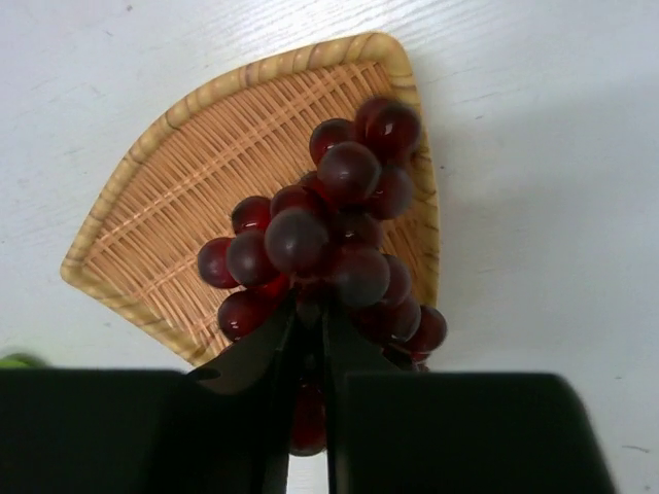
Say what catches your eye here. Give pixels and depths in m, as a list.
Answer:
- bowl [175, 197]: 0.230 m

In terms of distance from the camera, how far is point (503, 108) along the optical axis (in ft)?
0.628

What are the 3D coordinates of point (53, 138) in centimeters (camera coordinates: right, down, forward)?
(-17.4, -7.2, 25.0)

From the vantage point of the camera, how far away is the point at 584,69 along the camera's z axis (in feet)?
0.584

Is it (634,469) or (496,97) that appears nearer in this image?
(496,97)

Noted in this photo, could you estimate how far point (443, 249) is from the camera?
8.92 inches

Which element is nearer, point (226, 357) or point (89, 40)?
point (226, 357)

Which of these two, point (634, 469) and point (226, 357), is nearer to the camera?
point (226, 357)

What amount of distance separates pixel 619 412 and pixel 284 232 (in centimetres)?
25.1

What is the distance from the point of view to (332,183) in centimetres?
13.5

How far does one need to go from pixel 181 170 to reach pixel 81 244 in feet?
0.253

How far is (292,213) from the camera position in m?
0.128

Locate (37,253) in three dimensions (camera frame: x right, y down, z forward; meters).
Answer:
(-0.215, 0.000, 0.293)

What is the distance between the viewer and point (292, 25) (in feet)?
0.640

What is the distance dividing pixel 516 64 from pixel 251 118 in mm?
127

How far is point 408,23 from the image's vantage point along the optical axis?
0.185 m

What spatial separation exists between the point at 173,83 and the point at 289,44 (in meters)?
0.070

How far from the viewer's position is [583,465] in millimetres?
30
